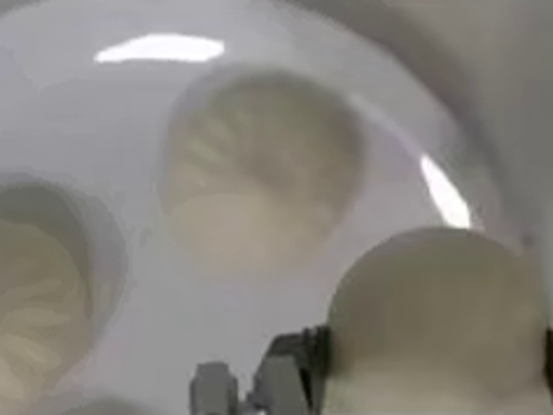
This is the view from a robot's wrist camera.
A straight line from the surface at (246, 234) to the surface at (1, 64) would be 133 millimetres long.
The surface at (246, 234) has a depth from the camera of 381 millimetres.
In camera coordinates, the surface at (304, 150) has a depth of 375 millimetres.
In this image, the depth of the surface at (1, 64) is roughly 355 millimetres.
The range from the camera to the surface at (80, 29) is 361 millimetres.
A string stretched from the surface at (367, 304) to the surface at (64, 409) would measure 203 millimetres.
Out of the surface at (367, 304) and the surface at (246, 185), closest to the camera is the surface at (367, 304).
